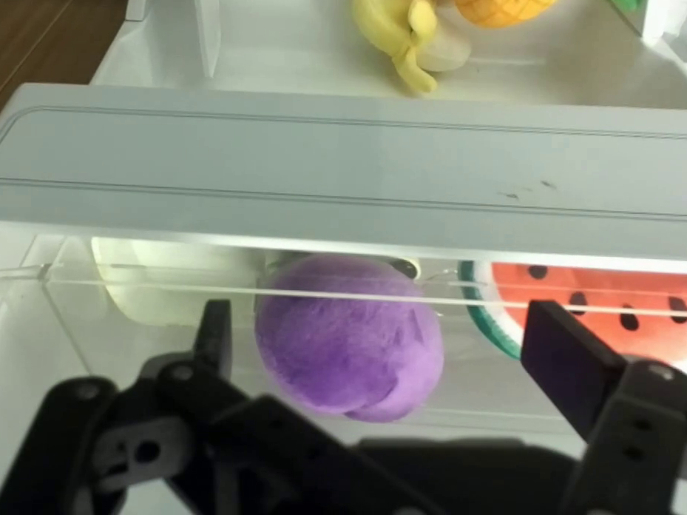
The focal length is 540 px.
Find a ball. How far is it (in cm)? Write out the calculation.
Pixel: (348, 345)
Edge pixels: (255, 330), (442, 345)
Size in the image = √((442 - 255)² + (345 - 330)²) = 188 px
True size ≈ 7.5 cm
Distance = focal length × true size / size in the image = 540 × 7.5 / 188 = 21.5 cm
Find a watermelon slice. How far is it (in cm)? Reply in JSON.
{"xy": [645, 286], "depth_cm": 23.5}
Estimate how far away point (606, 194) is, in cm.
19.4
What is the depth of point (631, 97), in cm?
45.0
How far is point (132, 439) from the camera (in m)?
0.11
